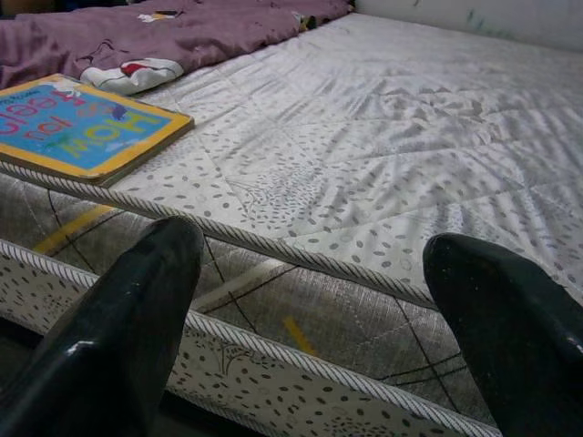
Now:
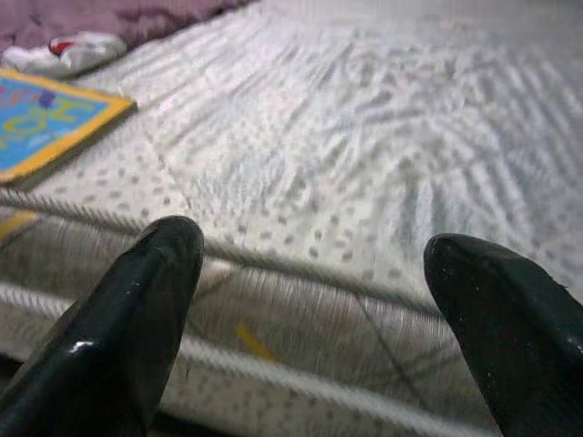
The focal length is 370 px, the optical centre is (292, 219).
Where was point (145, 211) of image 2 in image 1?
[207, 212]
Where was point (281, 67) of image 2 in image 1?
[320, 98]
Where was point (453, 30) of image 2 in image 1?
[479, 74]
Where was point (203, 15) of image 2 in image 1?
[249, 47]
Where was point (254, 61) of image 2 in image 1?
[296, 91]
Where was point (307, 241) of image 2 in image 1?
[350, 248]
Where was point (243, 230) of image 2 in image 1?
[293, 235]
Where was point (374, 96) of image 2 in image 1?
[407, 128]
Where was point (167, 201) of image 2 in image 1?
[226, 205]
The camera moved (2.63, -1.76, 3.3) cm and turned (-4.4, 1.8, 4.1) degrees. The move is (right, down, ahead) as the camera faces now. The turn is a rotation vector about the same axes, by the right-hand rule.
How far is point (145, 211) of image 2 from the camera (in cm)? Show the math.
In image 1: (207, 212)
Lens distortion: small
Without the rotation = (207, 212) rotated by (4.4, -1.8, -4.1) degrees = (193, 190)
Disparity in x = 193 − 145 = 48 px
Pixels from centre = 193 − 292 = -99 px
Depth = (focal length × move right − pixels from centre × move ahead) / disparity = (370 × 2.63 − (-99) × 3.3) / 48 = (973.1 − (-326.7)) / 48 = 1299.8 / 48 = 27.1 cm
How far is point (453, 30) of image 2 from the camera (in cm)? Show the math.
In image 1: (479, 74)
Lens distortion: small
Without the rotation = (479, 74) rotated by (4.4, -1.8, -4.1) degrees = (459, 30)
Disparity in x = 459 − 453 = 6 px, too small to triangulate
Depth ≈ 75.4 cm
